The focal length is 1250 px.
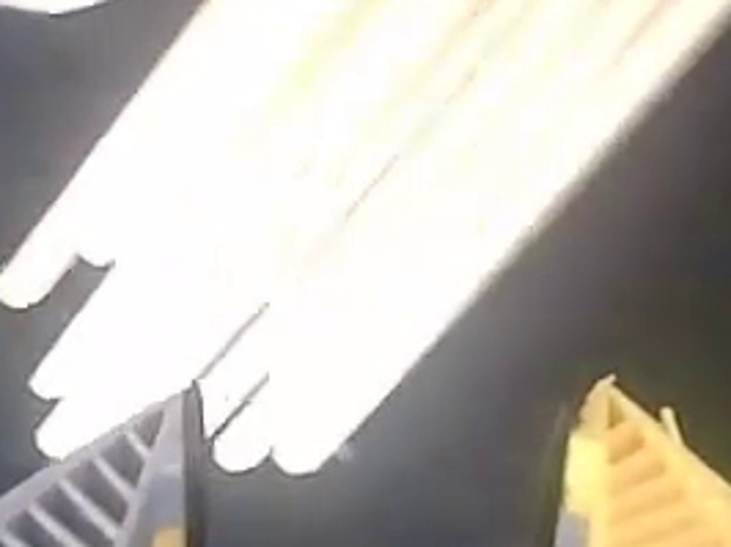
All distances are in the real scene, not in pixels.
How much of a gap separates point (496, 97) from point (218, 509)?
0.214 ft

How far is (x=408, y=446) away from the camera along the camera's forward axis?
16.0 cm

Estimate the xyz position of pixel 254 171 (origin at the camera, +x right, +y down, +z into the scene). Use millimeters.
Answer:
(-14, -13, 160)

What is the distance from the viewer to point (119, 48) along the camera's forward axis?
165mm

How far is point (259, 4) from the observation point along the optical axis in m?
0.158

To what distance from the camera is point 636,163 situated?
0.152 metres

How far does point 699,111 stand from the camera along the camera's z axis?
0.150 m

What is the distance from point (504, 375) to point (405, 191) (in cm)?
2.6

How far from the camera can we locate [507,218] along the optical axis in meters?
0.153

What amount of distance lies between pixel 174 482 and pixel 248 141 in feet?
0.187

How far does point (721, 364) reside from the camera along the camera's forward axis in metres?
0.152

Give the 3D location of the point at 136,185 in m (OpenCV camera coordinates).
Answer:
(-0.030, -0.012, 0.164)

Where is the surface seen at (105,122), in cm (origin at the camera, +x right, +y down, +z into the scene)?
(-3.5, -2.0, 16.6)

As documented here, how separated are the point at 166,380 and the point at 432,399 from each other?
3.6 cm

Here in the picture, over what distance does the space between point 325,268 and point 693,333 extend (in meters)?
0.046

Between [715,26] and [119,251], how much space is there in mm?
80

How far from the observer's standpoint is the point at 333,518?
0.163 metres

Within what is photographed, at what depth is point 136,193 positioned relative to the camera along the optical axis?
16.5 centimetres
